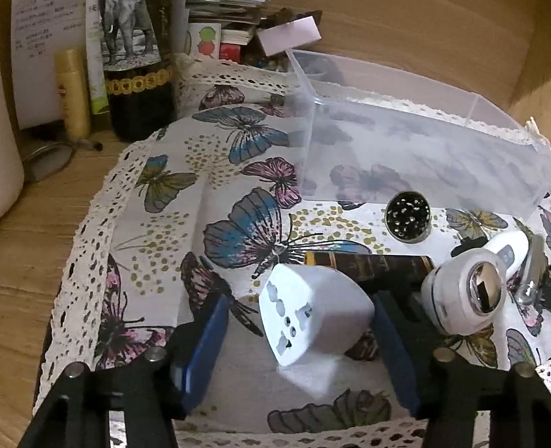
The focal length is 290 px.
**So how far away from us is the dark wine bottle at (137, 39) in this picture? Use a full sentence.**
The dark wine bottle at (137, 39) is at a depth of 7.4 inches.

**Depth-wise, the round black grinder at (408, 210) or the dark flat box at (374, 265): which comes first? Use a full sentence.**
Of the round black grinder at (408, 210) and the dark flat box at (374, 265), the camera is closer to the dark flat box.

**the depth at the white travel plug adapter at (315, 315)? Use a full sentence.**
The estimated depth of the white travel plug adapter at (315, 315) from the camera is 3.8 inches.

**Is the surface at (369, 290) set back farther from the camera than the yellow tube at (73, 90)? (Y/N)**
N

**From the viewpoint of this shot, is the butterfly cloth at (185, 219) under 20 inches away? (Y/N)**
Y

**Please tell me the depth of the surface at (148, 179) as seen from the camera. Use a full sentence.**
The range from the camera to the surface at (148, 179) is 7.9 inches.

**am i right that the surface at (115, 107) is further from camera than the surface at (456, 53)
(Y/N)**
N

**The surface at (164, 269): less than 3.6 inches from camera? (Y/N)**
N

